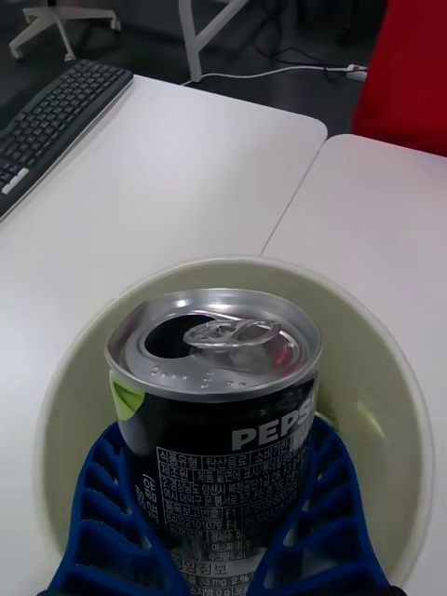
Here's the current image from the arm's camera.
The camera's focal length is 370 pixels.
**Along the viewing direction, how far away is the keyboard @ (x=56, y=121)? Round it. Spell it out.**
Sixty-five centimetres

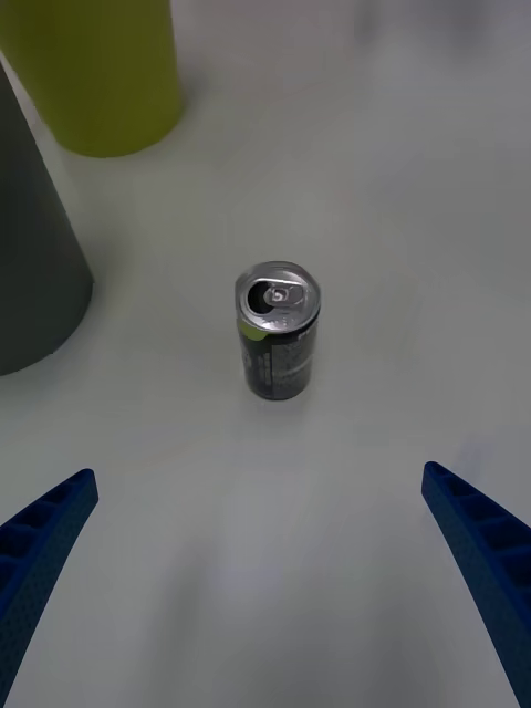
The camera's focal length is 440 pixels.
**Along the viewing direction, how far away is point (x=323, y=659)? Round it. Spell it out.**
Twenty-six centimetres

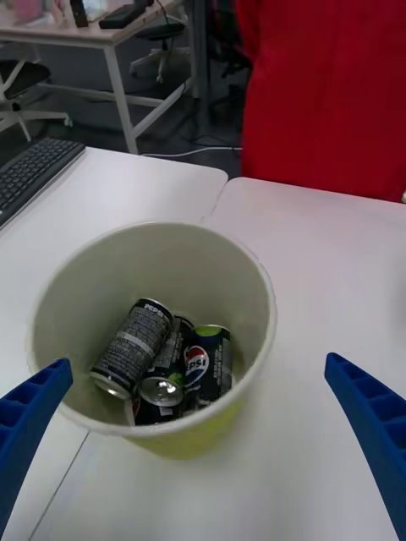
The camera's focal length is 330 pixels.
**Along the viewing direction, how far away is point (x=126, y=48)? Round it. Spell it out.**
Three hundred seventy centimetres

